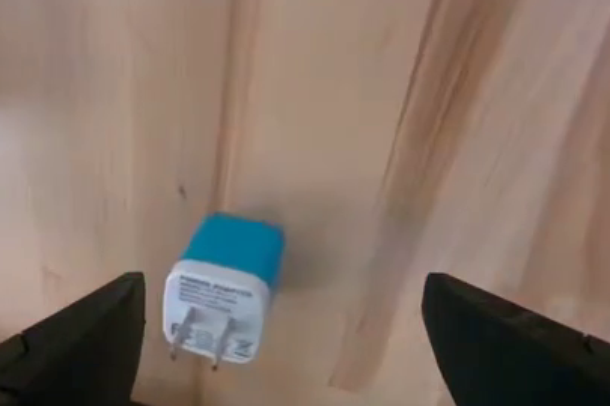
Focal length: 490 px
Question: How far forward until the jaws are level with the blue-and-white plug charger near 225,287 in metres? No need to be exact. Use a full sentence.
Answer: The approach-axis offset between the TCP and the blue-and-white plug charger near 225,287 is 0.03 m.

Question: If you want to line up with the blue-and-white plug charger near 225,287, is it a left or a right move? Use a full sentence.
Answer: Relative to the end effector, the blue-and-white plug charger near 225,287 falls on the left.

